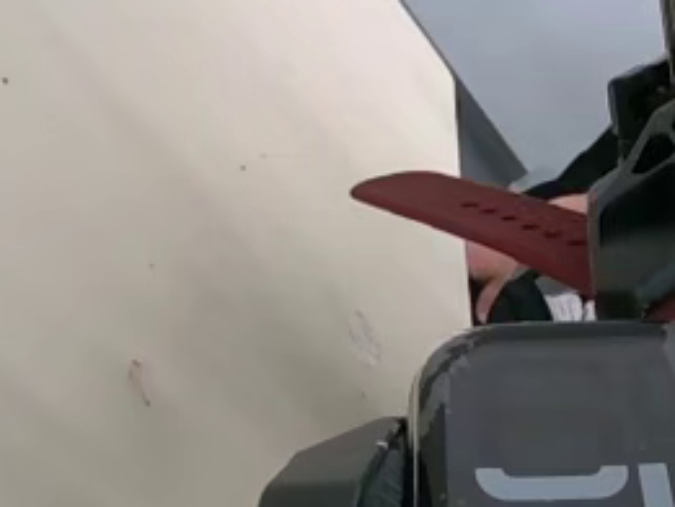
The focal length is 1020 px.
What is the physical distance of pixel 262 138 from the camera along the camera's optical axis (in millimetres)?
308

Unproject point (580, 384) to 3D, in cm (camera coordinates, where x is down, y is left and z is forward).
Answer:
(1.3, -2.4, 9.7)

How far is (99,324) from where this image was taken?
0.199m

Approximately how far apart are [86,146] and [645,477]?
170 millimetres

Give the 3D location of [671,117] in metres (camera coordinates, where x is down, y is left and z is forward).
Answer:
(-0.019, -0.046, 0.138)

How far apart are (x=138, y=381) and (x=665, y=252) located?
11.2 centimetres

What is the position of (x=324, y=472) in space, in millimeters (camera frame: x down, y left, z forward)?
(18, 1, 82)

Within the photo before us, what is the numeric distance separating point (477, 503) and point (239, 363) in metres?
0.146

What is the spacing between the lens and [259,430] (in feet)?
0.722

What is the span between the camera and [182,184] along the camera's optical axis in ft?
0.836

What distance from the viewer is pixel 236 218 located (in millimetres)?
267

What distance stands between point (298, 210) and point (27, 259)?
0.380ft

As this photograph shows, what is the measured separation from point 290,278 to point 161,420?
0.266 feet

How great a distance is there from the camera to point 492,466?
89mm

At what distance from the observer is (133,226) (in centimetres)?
22.7

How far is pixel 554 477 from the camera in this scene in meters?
0.087

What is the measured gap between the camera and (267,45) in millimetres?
356
